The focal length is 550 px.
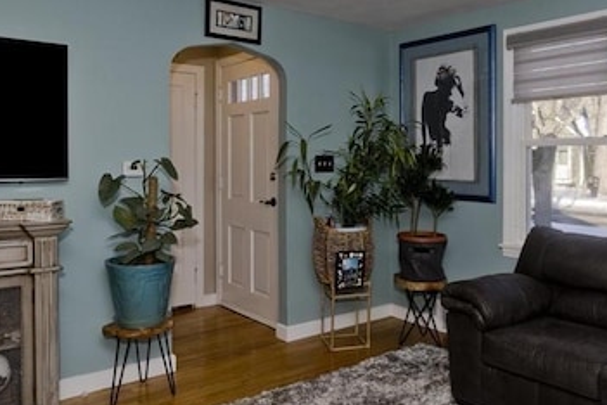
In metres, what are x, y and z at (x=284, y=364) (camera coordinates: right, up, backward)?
(-0.12, -1.08, -3.78)

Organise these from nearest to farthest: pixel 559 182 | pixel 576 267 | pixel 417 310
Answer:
pixel 576 267 → pixel 559 182 → pixel 417 310

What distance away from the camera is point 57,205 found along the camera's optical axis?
2.98 meters

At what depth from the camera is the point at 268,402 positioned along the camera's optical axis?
3.14 meters

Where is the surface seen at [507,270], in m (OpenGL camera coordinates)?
(1.47, -0.49, -3.88)

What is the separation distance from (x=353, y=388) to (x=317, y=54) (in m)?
2.45

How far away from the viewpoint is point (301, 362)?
12.5ft

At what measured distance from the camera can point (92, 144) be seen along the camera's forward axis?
10.9ft

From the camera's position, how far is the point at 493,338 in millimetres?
2809

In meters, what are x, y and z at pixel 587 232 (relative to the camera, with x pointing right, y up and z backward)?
(1.86, -0.20, -3.49)

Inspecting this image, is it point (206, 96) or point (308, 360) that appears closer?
point (308, 360)

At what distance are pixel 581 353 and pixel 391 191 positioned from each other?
6.41 ft

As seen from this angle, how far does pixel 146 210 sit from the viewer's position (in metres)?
3.27

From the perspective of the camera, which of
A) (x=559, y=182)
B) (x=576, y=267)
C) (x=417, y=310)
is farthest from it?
(x=417, y=310)

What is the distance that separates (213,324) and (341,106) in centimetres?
210

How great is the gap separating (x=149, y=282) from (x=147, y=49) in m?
1.45

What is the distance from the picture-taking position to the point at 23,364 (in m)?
2.84

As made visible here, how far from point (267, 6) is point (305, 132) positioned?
0.97m

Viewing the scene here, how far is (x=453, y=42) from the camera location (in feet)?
13.5

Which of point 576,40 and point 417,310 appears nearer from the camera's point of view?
point 576,40

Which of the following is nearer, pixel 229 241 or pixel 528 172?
pixel 528 172

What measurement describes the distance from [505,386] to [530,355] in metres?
0.25

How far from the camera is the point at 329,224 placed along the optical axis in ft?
13.1
